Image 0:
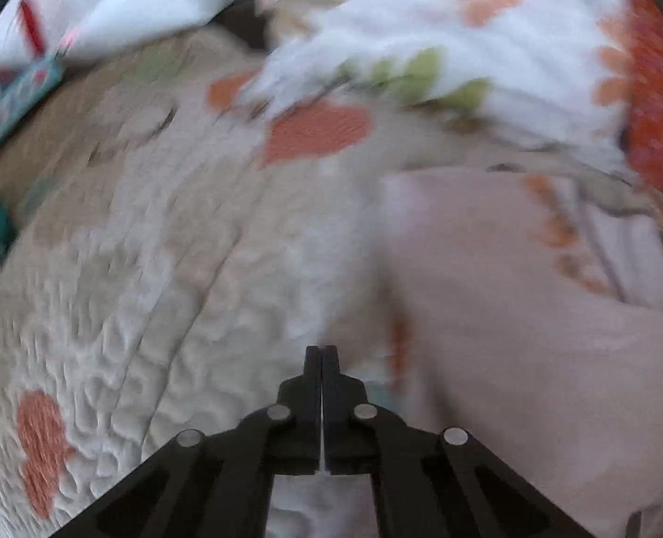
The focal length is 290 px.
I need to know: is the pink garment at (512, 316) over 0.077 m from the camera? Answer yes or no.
yes

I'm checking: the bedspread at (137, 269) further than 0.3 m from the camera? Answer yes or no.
no

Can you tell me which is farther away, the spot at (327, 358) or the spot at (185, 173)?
spot at (185, 173)

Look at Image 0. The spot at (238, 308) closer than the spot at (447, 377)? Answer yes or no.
no

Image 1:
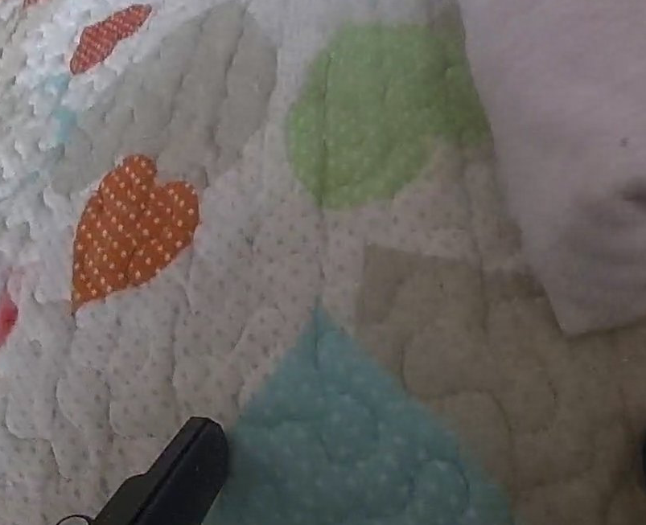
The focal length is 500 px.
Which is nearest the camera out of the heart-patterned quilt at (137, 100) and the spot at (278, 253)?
spot at (278, 253)

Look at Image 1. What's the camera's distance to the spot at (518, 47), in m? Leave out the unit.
0.104

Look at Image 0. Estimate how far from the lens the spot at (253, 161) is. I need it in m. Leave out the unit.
0.177

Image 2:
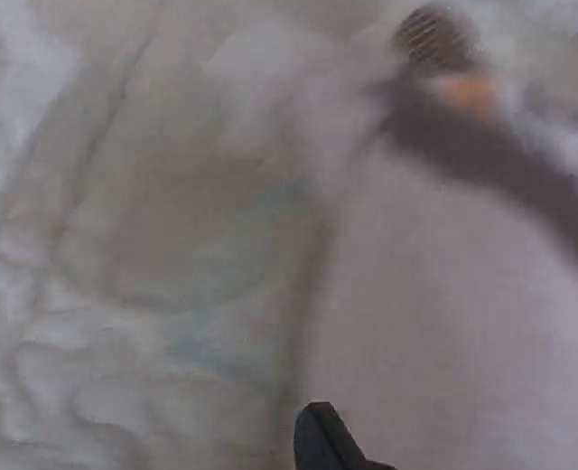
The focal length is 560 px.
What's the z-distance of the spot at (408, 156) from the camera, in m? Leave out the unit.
0.221

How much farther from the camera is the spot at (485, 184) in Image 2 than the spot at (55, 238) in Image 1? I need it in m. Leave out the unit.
0.057

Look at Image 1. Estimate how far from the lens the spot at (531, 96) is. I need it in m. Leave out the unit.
0.097

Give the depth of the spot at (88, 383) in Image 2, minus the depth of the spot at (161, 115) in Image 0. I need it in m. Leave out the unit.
-0.063

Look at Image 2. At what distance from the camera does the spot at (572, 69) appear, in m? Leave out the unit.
0.364

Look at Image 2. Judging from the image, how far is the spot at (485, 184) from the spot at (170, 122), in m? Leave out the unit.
0.137

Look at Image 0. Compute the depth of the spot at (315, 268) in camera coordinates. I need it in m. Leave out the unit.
0.140

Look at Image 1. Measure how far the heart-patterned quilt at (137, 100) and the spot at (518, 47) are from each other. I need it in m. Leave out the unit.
0.168

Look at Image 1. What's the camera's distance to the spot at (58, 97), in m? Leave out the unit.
0.235

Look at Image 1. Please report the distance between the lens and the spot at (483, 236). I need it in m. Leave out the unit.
0.126

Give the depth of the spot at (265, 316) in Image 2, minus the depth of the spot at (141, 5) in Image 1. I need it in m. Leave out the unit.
-0.070

